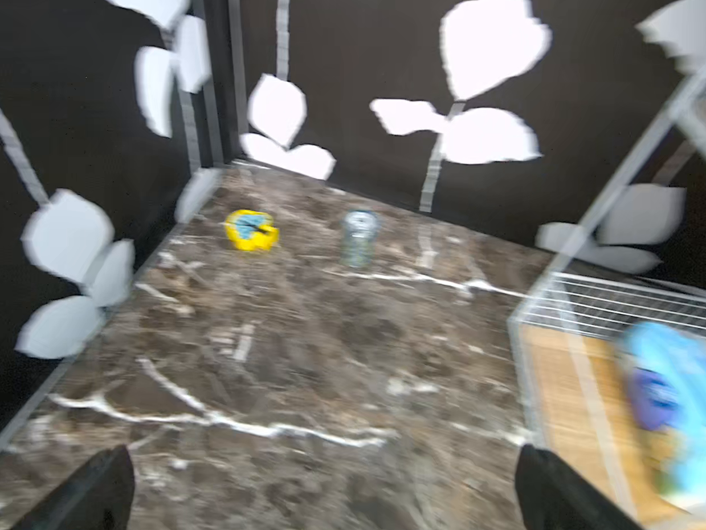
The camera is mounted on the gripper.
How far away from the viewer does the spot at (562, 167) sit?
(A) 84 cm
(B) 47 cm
B

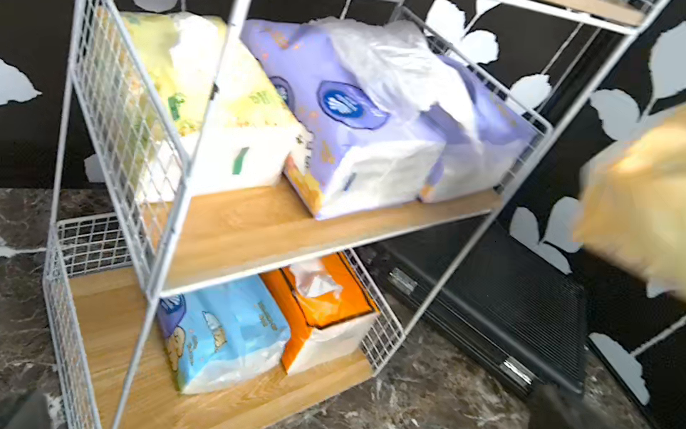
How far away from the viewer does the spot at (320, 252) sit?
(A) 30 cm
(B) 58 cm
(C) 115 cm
A

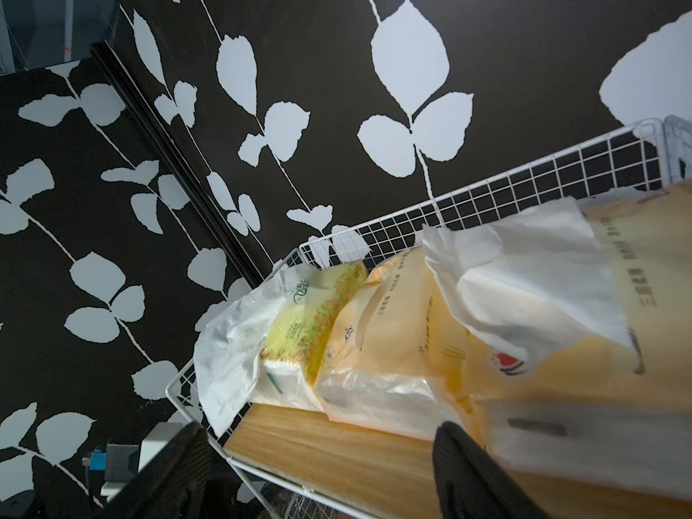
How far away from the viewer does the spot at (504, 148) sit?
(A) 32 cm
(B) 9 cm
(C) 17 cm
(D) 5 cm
A

